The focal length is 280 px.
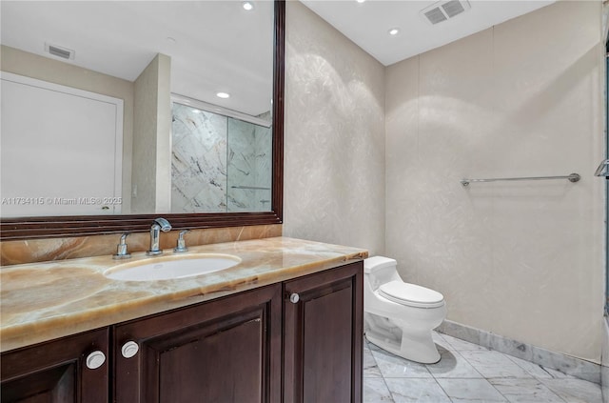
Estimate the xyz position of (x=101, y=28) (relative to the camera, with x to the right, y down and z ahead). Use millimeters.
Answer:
(-787, -671, 1085)

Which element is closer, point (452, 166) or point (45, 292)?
point (45, 292)

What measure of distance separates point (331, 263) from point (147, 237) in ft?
2.53

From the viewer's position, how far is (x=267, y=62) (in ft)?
5.37

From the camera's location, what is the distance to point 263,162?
1.61m

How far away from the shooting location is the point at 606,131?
1.62m

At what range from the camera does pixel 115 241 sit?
109 cm

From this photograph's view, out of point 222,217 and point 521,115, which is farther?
point 521,115

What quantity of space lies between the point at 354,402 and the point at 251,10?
2.00m

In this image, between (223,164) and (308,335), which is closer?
(308,335)

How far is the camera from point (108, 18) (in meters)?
1.10

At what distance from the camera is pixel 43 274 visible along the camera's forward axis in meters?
0.79

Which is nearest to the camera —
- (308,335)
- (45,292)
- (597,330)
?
(45,292)

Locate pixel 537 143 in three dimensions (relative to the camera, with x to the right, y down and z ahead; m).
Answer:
(1.54, -0.38, 1.85)

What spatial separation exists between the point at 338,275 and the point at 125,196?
2.94ft

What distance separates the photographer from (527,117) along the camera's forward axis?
6.19 ft

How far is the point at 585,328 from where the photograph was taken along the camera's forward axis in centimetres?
169

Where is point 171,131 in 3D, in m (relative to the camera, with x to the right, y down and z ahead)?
(-0.59, -0.31, 1.25)

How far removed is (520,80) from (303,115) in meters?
1.52

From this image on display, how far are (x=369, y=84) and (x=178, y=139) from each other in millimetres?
1756

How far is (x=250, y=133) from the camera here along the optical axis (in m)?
1.55

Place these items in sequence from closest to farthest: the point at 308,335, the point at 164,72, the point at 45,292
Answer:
the point at 45,292 → the point at 308,335 → the point at 164,72

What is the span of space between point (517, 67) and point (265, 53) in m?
1.73
